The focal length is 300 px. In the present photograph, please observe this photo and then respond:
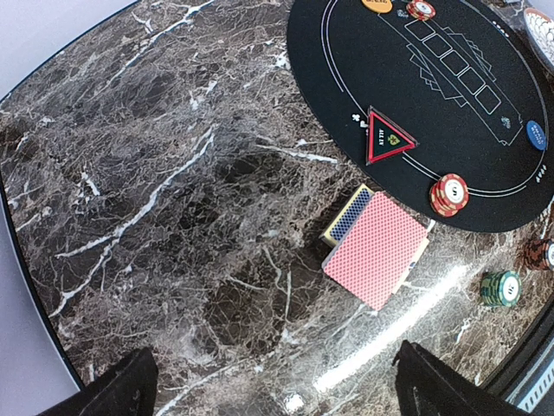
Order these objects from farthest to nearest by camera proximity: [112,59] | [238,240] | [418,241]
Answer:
[112,59], [238,240], [418,241]

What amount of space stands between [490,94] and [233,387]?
495 mm

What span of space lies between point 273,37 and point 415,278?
1.075 ft

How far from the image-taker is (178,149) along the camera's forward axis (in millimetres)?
302

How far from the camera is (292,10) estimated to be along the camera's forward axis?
344mm

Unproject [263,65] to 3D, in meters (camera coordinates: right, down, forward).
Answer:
(-0.007, -0.170, 0.324)

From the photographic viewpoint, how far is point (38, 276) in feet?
0.886

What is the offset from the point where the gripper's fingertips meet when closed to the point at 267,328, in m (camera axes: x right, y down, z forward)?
(-0.004, 0.059, 0.174)

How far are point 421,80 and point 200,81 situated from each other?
10.93 inches

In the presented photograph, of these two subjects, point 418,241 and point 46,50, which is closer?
point 418,241

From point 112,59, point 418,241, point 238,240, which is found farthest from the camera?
point 112,59

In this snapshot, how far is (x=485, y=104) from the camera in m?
0.320

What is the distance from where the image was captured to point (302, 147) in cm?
30.3

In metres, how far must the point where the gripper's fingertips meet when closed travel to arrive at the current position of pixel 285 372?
0.194

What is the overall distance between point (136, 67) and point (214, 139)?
0.157 m

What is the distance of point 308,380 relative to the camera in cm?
25.5

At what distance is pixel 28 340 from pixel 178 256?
22.4 centimetres

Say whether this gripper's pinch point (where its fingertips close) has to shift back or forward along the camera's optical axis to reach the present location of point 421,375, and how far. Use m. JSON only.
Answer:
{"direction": "back", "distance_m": 0.020}

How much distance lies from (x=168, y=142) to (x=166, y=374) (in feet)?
0.796

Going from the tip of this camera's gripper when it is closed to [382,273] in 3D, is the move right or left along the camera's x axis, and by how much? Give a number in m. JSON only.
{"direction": "right", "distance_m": 0.096}

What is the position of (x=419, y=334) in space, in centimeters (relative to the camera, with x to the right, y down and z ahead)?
(15.6, 13.0, 26.4)

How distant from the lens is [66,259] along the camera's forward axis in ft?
0.903

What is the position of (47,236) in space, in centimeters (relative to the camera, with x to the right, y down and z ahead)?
(-26.0, 3.2, 28.0)

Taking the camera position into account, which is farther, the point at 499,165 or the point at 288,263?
the point at 499,165

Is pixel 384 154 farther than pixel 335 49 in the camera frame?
No

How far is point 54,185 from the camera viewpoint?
29.3cm

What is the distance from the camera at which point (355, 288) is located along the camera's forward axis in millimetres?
240
